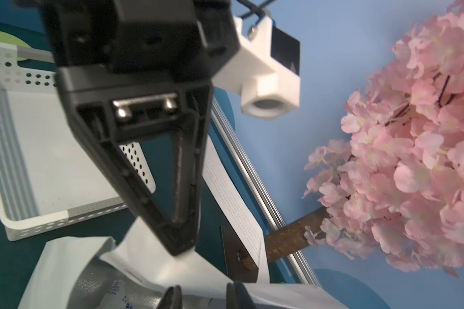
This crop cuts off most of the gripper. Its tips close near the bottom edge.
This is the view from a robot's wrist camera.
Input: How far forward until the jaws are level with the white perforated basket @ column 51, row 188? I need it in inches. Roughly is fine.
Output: Approximately 10 inches.
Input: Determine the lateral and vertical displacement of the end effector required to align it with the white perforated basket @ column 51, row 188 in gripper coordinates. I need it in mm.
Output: Move 261 millimetres left and 101 millimetres down.
